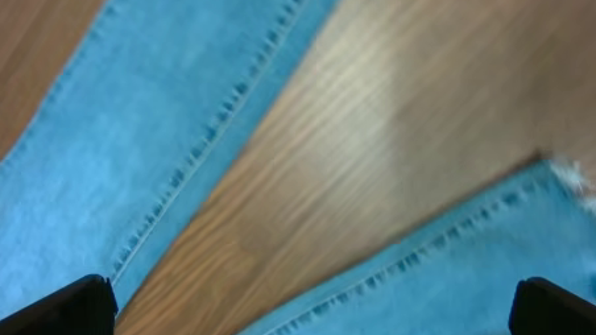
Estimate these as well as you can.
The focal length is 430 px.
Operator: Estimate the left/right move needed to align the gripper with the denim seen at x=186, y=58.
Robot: Approximately 10.1 centimeters left.
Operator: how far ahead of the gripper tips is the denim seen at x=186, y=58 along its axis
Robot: Around 26.1 centimeters to go.
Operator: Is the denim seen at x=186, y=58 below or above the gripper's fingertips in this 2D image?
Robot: In the 2D image, the denim seen at x=186, y=58 is above the gripper's fingertips.
